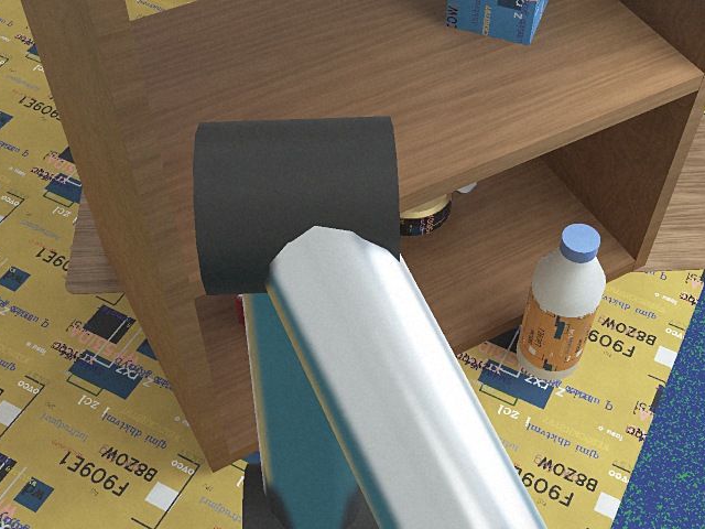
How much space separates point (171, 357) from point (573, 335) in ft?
1.08

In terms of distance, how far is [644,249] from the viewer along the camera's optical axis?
2.942 ft

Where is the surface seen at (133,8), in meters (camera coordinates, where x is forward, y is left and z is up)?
(1.183, 0.272, 0.319)

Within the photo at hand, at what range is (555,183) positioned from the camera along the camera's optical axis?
3.182ft

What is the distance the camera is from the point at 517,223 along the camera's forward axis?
0.94 metres

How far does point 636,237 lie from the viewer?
0.89 metres

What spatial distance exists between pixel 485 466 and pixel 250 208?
0.14 metres

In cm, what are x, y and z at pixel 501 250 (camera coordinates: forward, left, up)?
(91.4, -14.5, 1.3)

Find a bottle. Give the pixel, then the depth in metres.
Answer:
(562,305), 0.757 metres

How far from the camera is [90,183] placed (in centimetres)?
77.0

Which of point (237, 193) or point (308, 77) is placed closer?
point (237, 193)

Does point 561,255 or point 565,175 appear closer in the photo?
point 561,255

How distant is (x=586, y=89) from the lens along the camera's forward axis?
71.2cm

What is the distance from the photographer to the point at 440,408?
35.8 centimetres

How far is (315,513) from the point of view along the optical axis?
0.51 m

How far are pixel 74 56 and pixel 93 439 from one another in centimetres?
38.2

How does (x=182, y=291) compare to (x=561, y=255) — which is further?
(x=561, y=255)

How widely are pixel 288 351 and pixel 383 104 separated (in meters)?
0.32
